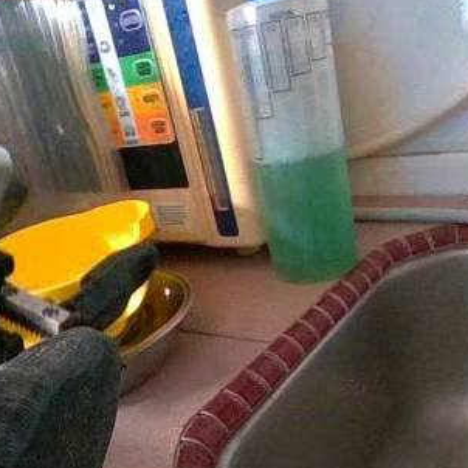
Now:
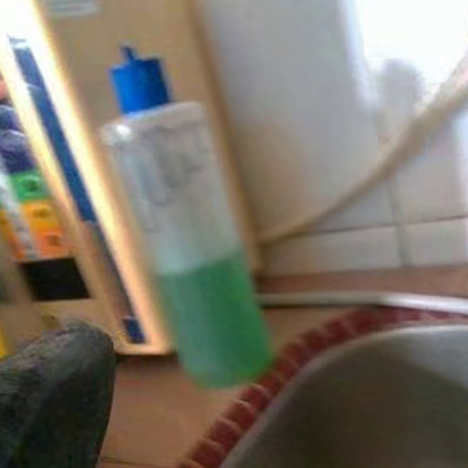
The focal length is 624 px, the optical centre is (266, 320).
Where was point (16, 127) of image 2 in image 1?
[137, 7]
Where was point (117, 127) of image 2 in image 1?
[244, 10]
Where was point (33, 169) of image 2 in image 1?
[148, 52]
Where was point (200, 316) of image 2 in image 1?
[300, 209]
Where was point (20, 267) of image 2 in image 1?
[119, 153]
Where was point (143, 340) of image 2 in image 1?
[236, 232]
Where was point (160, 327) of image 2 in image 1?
[255, 220]
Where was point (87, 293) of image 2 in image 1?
[185, 182]
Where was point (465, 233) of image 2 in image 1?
out of view
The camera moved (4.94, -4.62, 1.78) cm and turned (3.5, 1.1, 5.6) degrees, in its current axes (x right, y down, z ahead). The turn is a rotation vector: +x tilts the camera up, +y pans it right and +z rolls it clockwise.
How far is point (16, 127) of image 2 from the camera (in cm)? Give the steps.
Match in image 1: (137, 7)
Lens distortion: small
With the camera's turn undone = (137, 7) rotated by (-3.5, -1.1, -5.6) degrees = (101, 66)
Shift in x = 101 - 16 = 85 px
Pixels from centre = 101 - 266 = -165 px
Depth = (focal length * move right - pixels from centre * move ahead) / shift = (624 * 4.94 - (-165) * 1.78) / 85 = (3082.56 - (-293.7)) / 85 = 3376.26 / 85 = 39.7 cm
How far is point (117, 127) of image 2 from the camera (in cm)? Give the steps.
Match in image 1: (244, 10)
Lens distortion: small
With the camera's turn undone = (244, 10) rotated by (-3.5, -1.1, -5.6) degrees = (205, 60)
Shift in x = 205 - 117 = 88 px
Pixels from centre = 205 - 266 = -61 px
Depth = (focal length * move right - pixels from centre * move ahead) / shift = (624 * 4.94 - (-61) * 1.78) / 88 = (3082.56 - (-108.58)) / 88 = 3191.14 / 88 = 36.3 cm
